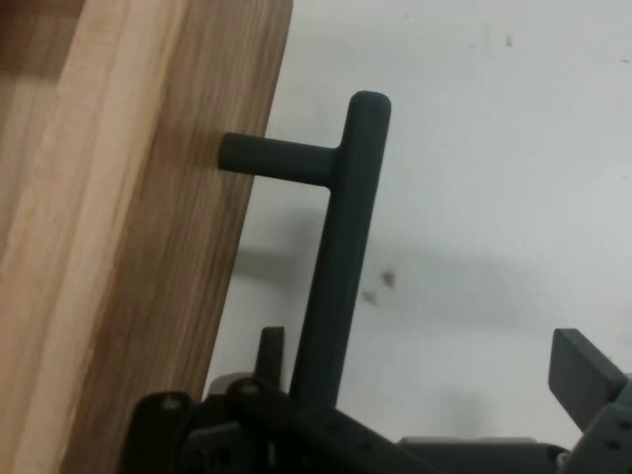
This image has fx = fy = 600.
camera depth of the surface at 378,221: 271 millimetres
distance from camera to the surface at 608,207: 262 millimetres
the surface at 460,263 depth estimate: 263 millimetres
the surface at 466,63 or the surface at 45,36 farther away: The surface at 466,63
camera depth of the surface at 374,18: 296 millimetres
measured depth of the surface at 552,245: 260 millimetres
